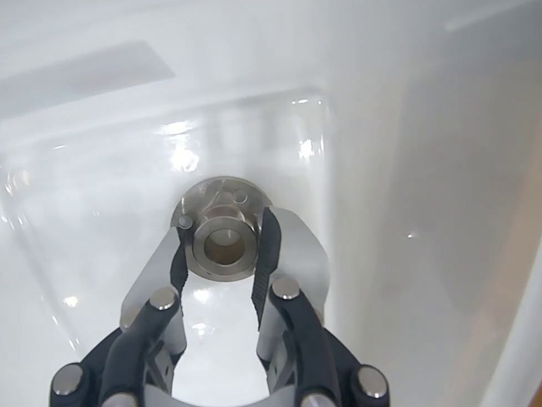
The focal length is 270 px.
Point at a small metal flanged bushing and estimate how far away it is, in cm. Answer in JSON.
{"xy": [220, 211], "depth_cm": 12.1}
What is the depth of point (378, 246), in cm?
15.5
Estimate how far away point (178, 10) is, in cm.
11.4
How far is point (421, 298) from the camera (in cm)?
16.7
